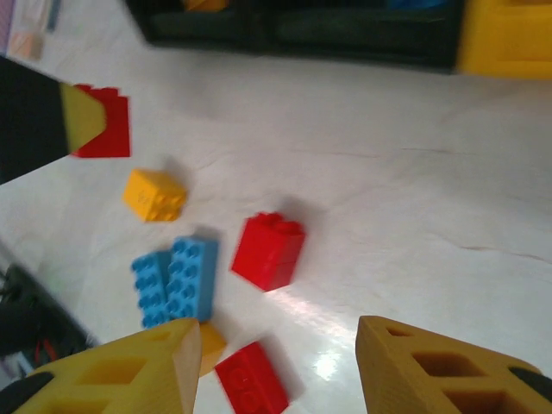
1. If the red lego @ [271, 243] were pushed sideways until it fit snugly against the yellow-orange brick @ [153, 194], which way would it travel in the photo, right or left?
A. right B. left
B
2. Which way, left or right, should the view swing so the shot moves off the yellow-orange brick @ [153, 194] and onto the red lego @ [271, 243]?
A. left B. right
B
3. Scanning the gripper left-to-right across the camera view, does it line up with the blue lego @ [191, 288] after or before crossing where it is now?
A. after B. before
B
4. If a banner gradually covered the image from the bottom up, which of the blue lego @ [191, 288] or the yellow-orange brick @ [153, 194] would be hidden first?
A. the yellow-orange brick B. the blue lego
B
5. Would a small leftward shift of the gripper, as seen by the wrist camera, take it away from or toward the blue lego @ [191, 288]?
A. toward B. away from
A
